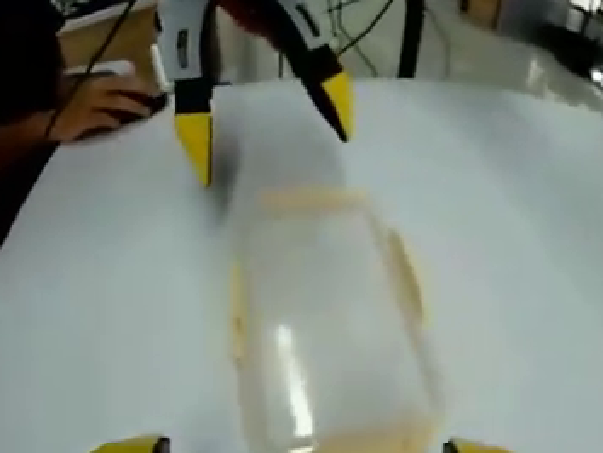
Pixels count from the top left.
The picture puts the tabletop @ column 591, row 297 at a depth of 21.0 cm.
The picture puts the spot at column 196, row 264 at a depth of 23.6 cm.
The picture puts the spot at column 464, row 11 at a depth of 415.4 cm.
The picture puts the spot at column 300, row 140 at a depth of 33.8 cm.
